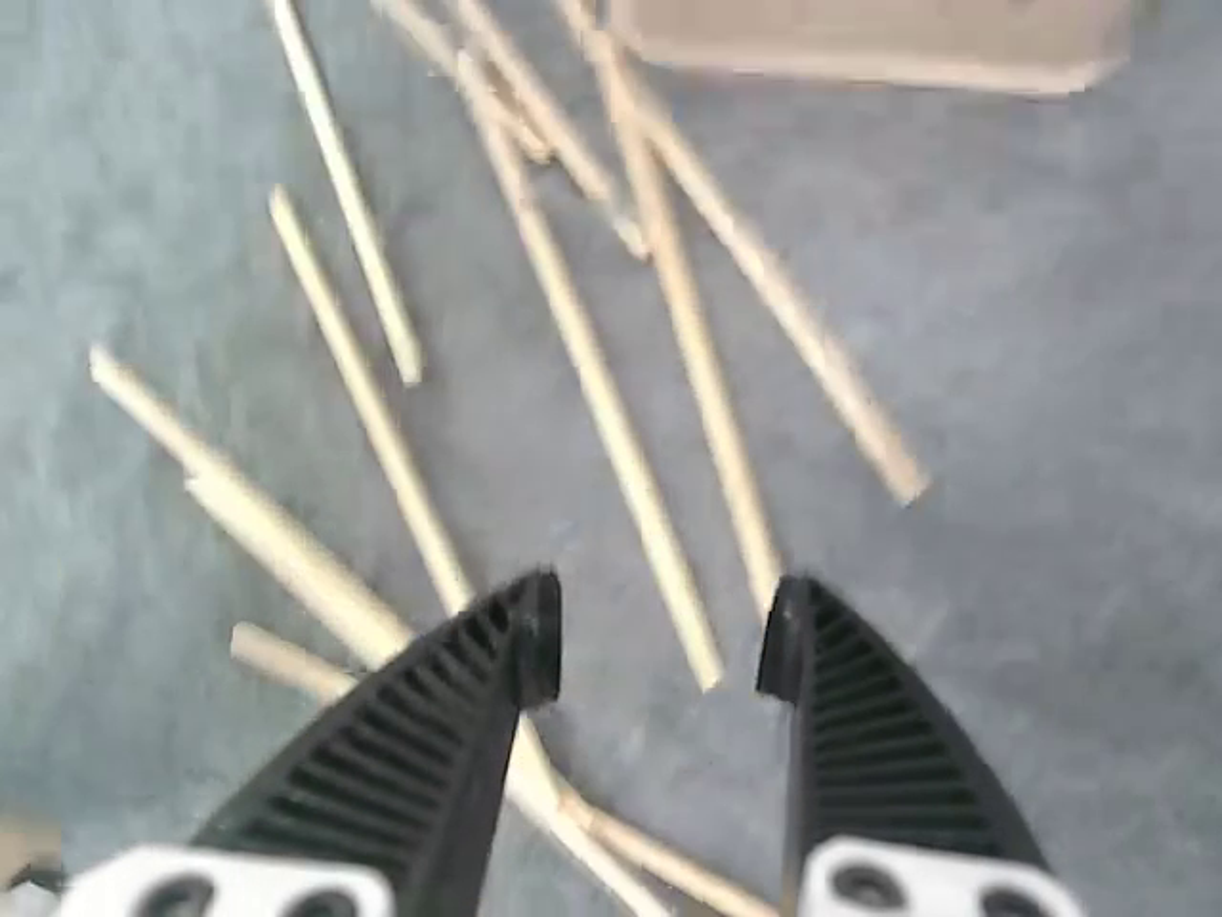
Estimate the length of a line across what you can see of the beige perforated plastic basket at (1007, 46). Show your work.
True size ≈ 14.1 cm
Edges: (631, 47), (1129, 47)
Apparent size = 1129 - 631 = 498 px
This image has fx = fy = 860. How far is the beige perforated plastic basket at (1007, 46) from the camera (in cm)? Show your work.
Distance = focal length · true size / apparent size = 860 · 14.1 / 498 = 24.3 cm
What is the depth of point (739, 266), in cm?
24.2
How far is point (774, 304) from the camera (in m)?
0.238
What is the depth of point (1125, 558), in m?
0.220
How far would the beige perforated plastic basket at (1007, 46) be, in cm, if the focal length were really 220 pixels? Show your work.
Distance = focal length · true size / apparent size = 220 · 14.1 / 498 = 6.2 cm
